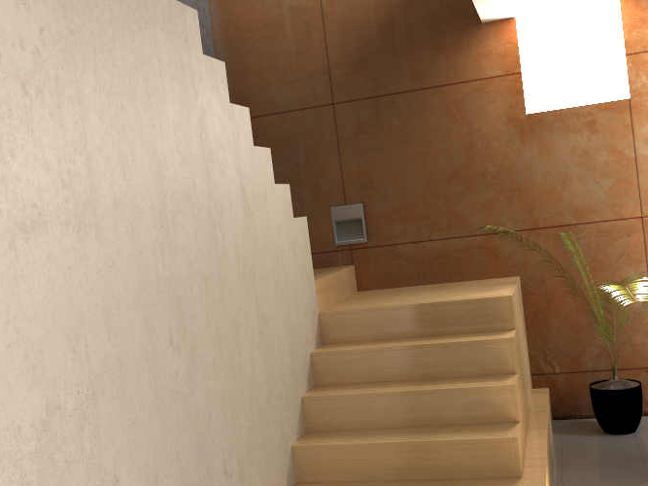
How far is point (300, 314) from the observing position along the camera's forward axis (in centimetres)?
448

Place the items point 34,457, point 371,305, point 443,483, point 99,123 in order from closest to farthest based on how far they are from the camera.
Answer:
point 34,457, point 99,123, point 443,483, point 371,305

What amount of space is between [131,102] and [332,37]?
304cm

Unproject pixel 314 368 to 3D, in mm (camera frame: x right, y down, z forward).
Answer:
(-53, 669, 4576)

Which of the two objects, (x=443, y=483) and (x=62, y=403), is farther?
(x=443, y=483)

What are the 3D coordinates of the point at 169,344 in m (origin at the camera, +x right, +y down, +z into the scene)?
(-0.54, 0.35, 2.96)

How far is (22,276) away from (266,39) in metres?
3.95

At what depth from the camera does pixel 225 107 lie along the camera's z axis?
3.76 metres

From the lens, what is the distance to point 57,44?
8.12 ft

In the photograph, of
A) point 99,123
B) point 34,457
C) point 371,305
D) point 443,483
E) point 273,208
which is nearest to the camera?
point 34,457

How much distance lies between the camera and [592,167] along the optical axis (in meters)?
5.36

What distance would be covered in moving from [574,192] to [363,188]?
1.32m

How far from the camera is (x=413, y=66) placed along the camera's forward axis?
18.3 ft

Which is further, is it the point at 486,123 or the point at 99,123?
the point at 486,123

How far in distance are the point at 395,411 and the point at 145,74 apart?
6.90 ft

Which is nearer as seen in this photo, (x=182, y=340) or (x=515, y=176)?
(x=182, y=340)

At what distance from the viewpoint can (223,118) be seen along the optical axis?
12.2 feet

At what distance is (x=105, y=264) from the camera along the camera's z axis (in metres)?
2.60

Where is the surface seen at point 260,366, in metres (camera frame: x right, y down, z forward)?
(-0.28, 0.55, 3.82)

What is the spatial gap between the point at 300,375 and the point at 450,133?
6.68 feet

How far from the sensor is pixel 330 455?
4.06 m

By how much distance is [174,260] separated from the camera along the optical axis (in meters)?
3.08

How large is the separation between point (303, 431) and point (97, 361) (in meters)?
2.00
